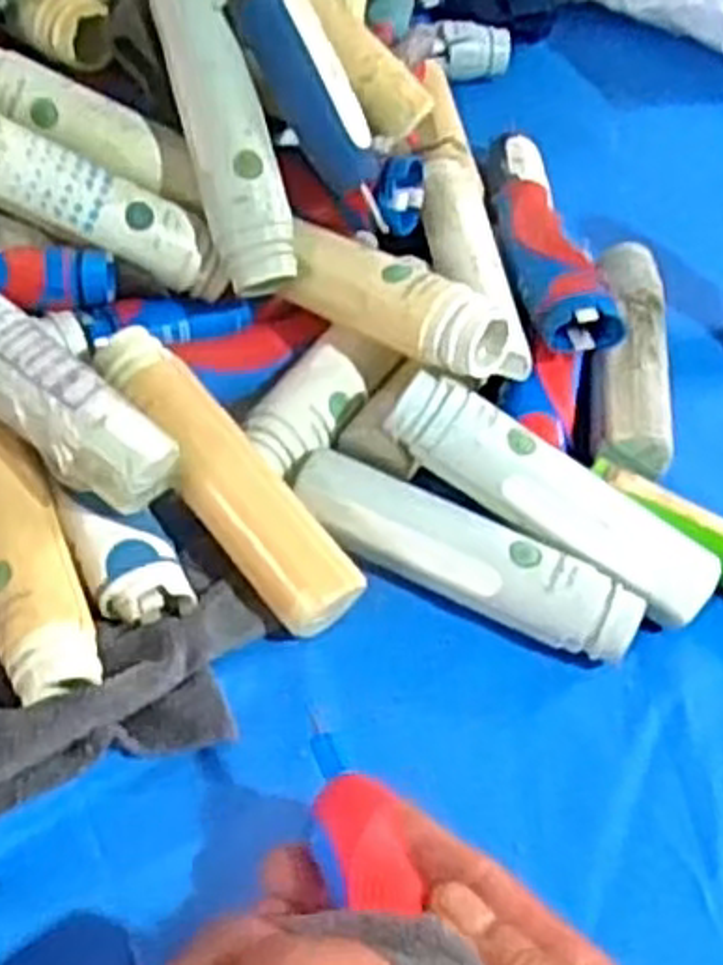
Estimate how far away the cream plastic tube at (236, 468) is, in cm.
45.7
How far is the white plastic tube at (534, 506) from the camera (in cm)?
46.2
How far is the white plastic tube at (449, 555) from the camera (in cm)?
46.3
